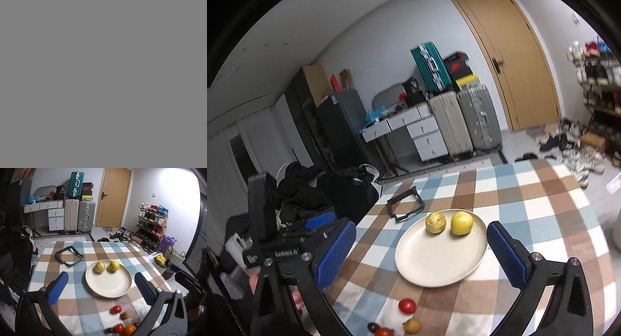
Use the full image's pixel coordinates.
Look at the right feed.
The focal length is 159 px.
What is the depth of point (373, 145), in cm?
231.9
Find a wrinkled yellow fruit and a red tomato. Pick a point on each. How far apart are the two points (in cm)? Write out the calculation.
Wrinkled yellow fruit: pixel (435, 223), depth: about 34.4 cm
Red tomato: pixel (407, 305), depth: about 19.7 cm
Offset across the image: about 12.2 cm
Depth offset = 34.4 - 19.7 = 14.7 cm
Straight-line distance = sqrt(offset across the image^2 + depth offset^2) = sqrt(12.2^2 + 14.7^2) = 19.1 cm
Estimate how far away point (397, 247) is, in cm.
33.2
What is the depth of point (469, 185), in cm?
48.8
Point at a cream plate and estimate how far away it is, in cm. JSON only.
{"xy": [434, 263], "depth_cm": 28.5}
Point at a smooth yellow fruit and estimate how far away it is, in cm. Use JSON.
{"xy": [462, 223], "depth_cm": 30.3}
